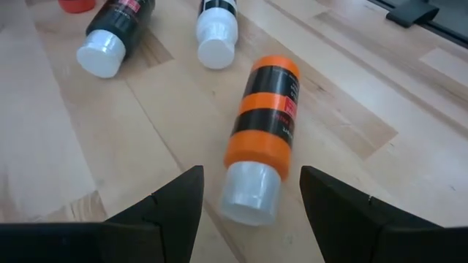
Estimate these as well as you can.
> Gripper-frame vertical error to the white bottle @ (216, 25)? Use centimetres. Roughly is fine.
7 cm up.
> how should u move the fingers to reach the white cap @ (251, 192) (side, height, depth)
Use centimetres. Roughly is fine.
0 cm left, 0 cm down, 1 cm back.
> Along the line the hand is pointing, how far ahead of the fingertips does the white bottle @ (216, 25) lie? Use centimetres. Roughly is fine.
9 cm.
